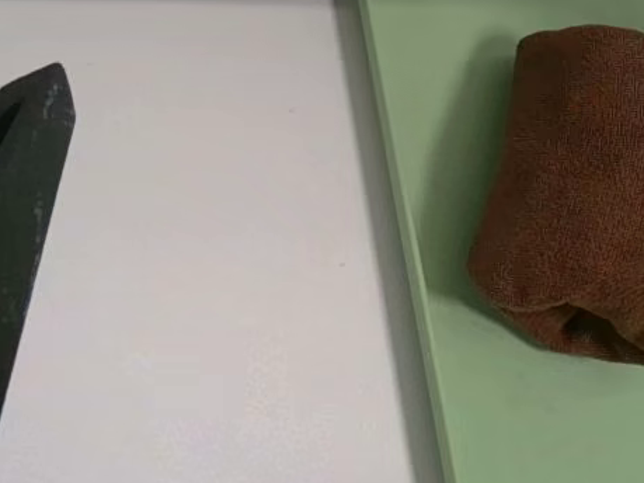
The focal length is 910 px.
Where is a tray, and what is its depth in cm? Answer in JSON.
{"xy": [623, 465], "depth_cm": 33.5}
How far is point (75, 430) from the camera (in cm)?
27.5
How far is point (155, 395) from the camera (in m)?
0.288
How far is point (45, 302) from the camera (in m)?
0.286
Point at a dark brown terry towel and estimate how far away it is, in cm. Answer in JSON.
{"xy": [587, 233], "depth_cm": 30.1}
